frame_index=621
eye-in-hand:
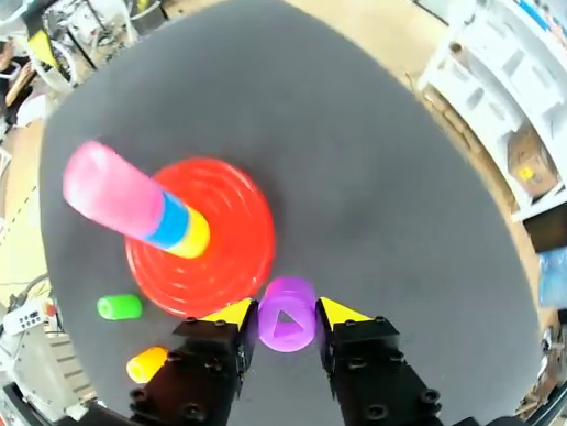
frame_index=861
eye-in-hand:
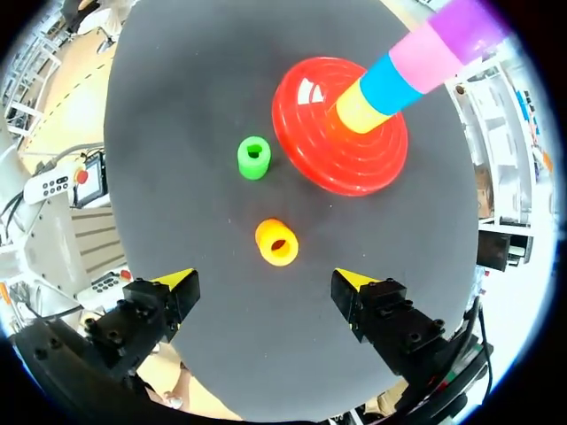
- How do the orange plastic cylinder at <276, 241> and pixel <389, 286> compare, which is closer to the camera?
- pixel <389, 286>
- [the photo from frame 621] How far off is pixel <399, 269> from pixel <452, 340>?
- 13.5 cm
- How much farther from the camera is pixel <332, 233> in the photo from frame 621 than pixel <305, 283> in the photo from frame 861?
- 5.3 cm
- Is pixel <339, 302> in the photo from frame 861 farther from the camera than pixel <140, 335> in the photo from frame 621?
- no
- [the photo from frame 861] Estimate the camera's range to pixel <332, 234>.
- 19.2 cm
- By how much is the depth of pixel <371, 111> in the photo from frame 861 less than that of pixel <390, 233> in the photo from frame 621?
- 11.8 cm
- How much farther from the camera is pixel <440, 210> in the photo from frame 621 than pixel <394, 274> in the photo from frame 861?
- 4.4 cm
